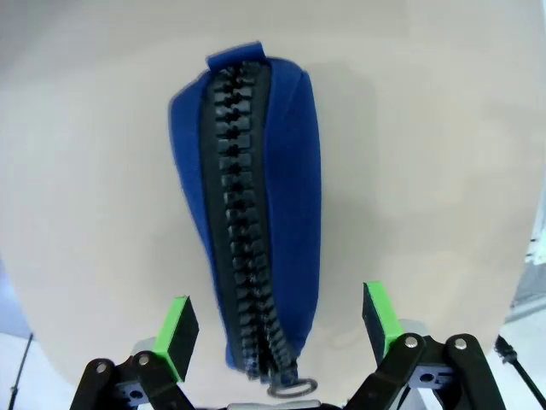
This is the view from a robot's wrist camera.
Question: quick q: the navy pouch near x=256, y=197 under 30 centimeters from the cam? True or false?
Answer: True.

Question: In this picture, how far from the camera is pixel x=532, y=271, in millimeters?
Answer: 1244 millimeters.

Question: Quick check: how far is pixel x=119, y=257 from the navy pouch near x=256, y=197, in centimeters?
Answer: 18.0 centimeters.

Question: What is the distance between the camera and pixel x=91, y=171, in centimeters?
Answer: 22.8 centimeters.

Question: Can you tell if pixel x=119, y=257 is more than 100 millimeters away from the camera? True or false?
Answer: True.

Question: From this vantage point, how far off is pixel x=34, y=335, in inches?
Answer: 11.4 inches.

